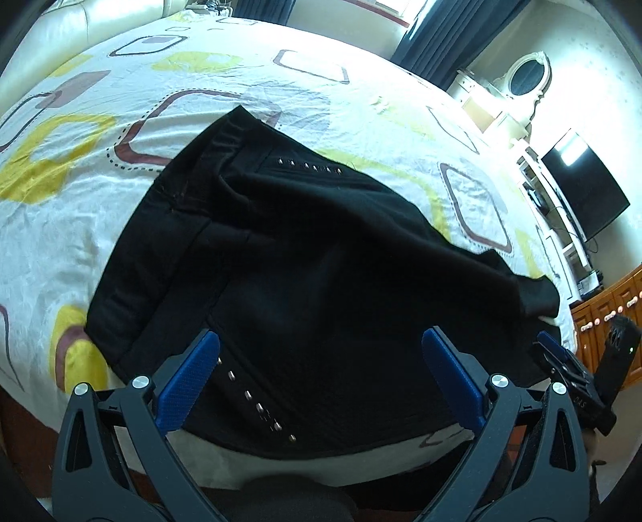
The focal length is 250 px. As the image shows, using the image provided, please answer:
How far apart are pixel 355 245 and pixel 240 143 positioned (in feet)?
0.610

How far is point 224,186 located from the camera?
217mm

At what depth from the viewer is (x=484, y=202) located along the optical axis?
1.612ft

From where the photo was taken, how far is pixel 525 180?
1.360 metres

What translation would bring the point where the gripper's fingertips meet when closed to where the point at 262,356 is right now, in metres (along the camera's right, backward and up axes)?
(-0.042, -0.035, -0.034)

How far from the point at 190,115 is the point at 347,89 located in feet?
1.380

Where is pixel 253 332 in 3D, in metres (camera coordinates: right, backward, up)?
(-0.049, -0.173, -0.053)

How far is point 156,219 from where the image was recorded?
0.179 m

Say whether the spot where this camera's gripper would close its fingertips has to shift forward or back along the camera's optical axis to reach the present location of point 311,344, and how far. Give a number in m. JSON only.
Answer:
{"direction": "forward", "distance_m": 0.046}

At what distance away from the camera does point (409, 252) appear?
9.19 inches

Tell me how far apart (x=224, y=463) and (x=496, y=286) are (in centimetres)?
36.4

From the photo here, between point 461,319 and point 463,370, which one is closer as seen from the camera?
point 463,370

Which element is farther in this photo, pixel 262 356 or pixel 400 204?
pixel 400 204

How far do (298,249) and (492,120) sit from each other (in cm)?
250.6

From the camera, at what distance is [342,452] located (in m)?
0.159

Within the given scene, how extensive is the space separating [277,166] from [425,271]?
8.03 inches

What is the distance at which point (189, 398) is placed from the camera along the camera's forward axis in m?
0.074

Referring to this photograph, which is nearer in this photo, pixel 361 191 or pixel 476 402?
pixel 476 402

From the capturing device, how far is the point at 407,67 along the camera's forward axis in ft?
6.843

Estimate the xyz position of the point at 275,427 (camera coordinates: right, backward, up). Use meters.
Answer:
(-0.031, -0.145, -0.119)

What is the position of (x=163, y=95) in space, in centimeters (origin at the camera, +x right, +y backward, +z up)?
(-27.3, -29.3, 28.6)

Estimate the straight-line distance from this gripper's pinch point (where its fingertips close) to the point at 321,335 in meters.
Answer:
0.057

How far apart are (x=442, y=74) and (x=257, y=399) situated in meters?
3.357

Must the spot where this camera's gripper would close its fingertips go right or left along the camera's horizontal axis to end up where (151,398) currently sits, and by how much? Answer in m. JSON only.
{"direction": "left", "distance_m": 0.055}

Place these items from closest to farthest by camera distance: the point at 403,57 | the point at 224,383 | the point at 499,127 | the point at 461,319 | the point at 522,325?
1. the point at 224,383
2. the point at 461,319
3. the point at 522,325
4. the point at 499,127
5. the point at 403,57

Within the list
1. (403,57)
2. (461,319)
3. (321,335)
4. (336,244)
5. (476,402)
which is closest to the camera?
(476,402)

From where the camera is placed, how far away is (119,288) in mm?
145
